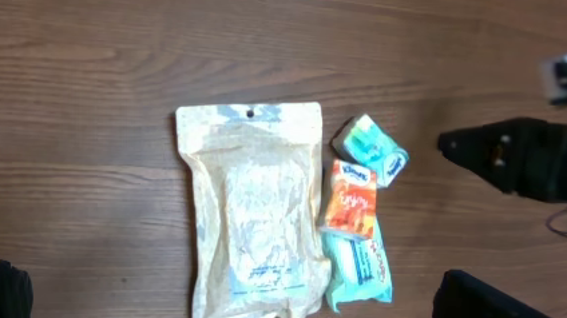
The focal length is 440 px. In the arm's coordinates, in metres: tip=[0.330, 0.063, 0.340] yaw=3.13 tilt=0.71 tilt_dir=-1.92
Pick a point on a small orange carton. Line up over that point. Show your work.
Small orange carton: pixel (352, 203)
Going straight down, the gripper lands at: (128, 237)
Gap right in the image ≈ 0.218 m
Gap up in the image ≈ 0.034 m
Image right, in the arm's axes = (cos(yaw), sin(yaw)) = (cos(3.13), sin(3.13)) = (-1.000, 0.012)
Image up, in the arm's axes = (-sin(yaw), cos(yaw)) = (-0.012, -1.000)
Move = gap right × image right + gap up × image up = 0.218 × (-1.000, 0.012) + 0.034 × (-0.012, -1.000) = (-0.218, -0.031) m
New position = tip + move = (0.330, 0.063) + (-0.218, -0.031) = (0.112, 0.032) m
Distance to move = √((-0.218)² + (-0.031)²) = 0.220 m
Lined up to begin with (within 0.02 m)? 0.220 ≥ 0.02, so no
